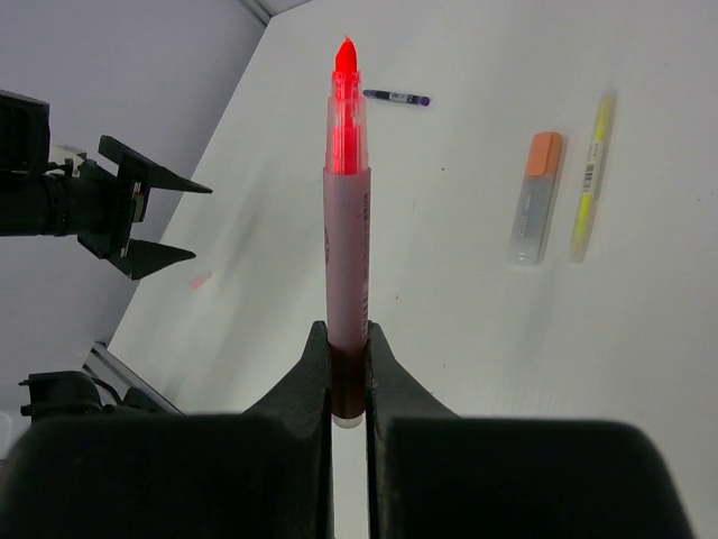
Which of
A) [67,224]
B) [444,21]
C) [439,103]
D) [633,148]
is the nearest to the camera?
[633,148]

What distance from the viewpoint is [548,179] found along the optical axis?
0.349 metres

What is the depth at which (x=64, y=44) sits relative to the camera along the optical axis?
2.244 ft

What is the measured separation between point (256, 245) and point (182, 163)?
0.375m

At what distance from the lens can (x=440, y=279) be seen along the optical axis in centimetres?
38.8

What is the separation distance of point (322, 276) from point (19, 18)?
2.025 ft

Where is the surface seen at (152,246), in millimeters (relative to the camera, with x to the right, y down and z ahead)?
(-230, -27, 489)

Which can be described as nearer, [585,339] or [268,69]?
[585,339]

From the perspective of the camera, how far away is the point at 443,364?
13.96 inches

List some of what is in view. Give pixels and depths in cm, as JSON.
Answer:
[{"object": "red-pink pen", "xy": [346, 225], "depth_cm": 10.2}]

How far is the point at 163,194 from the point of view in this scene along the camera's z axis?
0.823 m

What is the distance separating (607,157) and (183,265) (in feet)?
1.937

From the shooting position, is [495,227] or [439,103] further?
[439,103]

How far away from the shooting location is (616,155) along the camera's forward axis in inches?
13.11

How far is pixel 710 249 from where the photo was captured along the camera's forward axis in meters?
0.273

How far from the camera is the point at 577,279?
31.6 centimetres

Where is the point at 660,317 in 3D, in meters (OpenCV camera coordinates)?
(0.193, 0.029, 0.276)

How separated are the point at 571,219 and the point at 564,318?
0.079 metres
